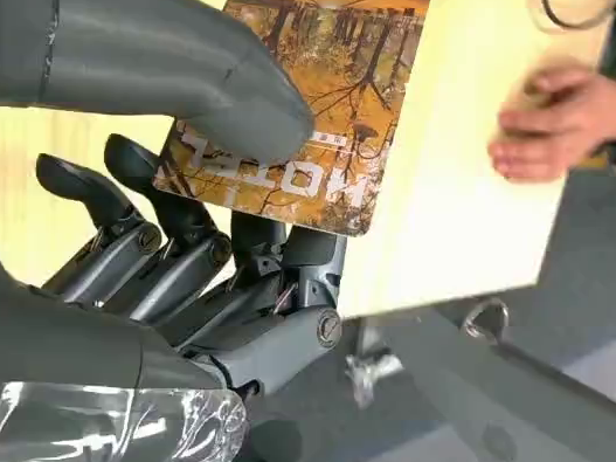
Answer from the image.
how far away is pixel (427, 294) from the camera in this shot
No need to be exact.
The depth is 19 in.

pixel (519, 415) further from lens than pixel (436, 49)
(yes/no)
Yes.

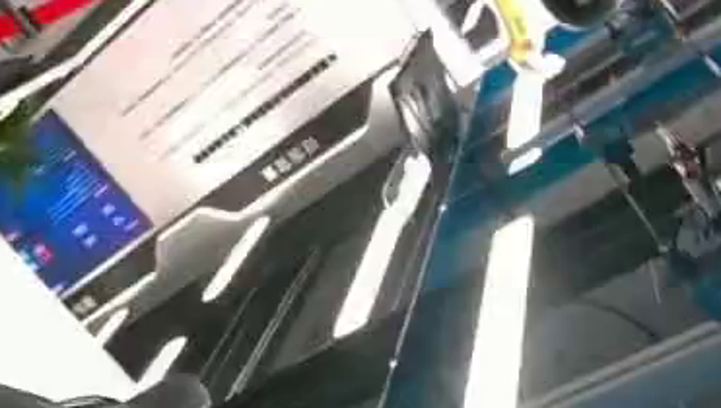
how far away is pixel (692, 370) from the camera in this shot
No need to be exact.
The depth is 87 in.

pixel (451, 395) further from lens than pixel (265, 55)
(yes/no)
No.

